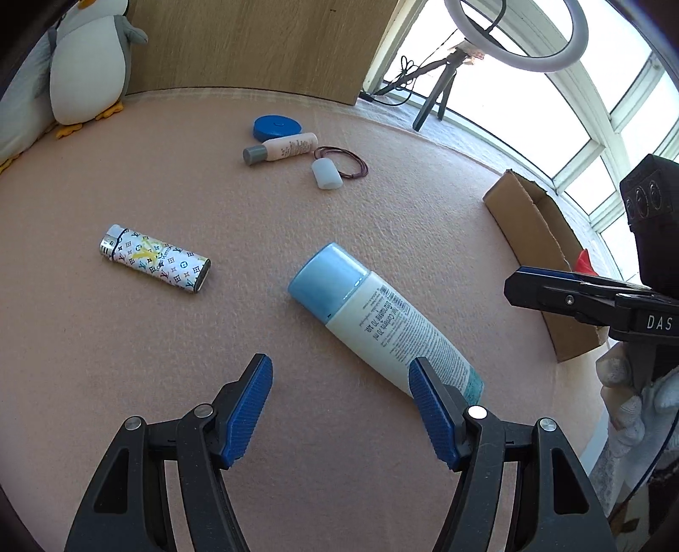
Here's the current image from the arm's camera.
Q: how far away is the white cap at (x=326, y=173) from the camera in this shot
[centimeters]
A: 20.7 cm
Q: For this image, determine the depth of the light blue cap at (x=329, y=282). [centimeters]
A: 13.6 cm
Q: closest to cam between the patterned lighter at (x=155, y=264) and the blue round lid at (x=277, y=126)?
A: The patterned lighter
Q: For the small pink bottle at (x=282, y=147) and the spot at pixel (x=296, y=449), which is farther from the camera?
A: The small pink bottle at (x=282, y=147)
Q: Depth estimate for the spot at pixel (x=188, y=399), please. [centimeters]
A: 10.8 cm
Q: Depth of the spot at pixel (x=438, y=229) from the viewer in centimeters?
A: 24.2 cm
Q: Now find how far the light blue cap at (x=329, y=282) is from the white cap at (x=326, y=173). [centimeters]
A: 11.8 cm
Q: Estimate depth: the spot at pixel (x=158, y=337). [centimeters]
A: 11.5 cm
